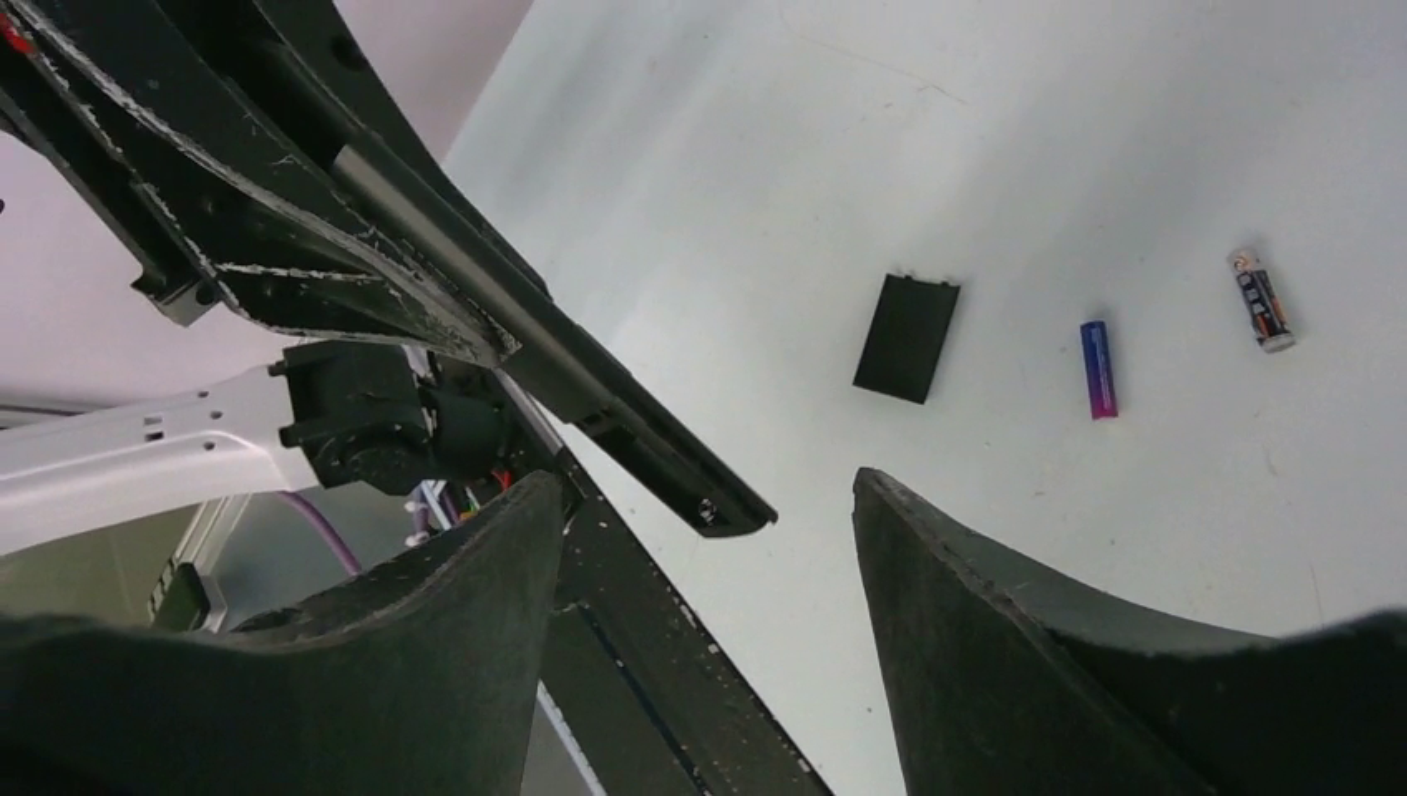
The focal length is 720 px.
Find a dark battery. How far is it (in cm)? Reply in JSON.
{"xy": [1253, 281], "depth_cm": 28.1}
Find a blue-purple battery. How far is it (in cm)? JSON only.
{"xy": [1097, 330], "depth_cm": 30.9}
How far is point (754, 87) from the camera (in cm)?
44.7
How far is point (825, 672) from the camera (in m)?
0.36
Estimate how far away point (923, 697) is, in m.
0.10
